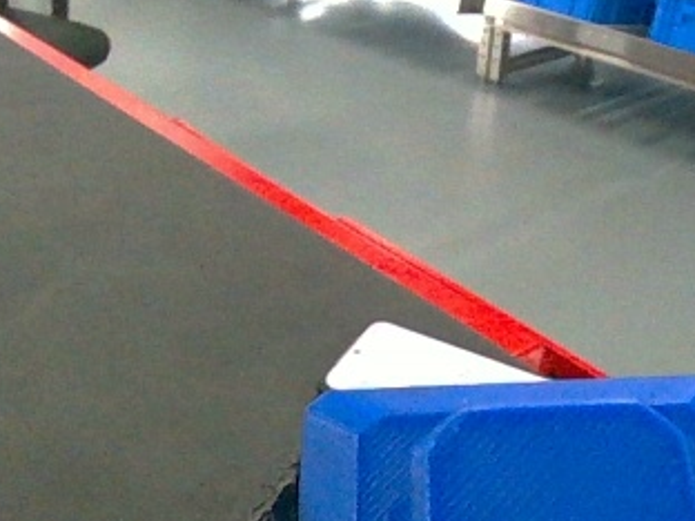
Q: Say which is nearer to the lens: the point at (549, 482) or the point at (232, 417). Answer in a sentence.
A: In the depth comparison of the point at (549, 482) and the point at (232, 417), the closer one is the point at (549, 482).
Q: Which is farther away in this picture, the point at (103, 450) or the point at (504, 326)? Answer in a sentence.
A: Of the point at (103, 450) and the point at (504, 326), the more distant from the viewpoint is the point at (504, 326).
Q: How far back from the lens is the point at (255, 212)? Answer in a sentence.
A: The point at (255, 212) is at a depth of 764 millimeters.
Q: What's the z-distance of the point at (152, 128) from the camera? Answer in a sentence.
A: In camera coordinates, the point at (152, 128) has a depth of 913 millimeters.
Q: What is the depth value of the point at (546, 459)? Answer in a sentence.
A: The point at (546, 459) appears at a camera distance of 78 millimeters.
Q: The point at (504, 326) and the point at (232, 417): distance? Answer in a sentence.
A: The straight-line distance between the point at (504, 326) and the point at (232, 417) is 194 millimeters.
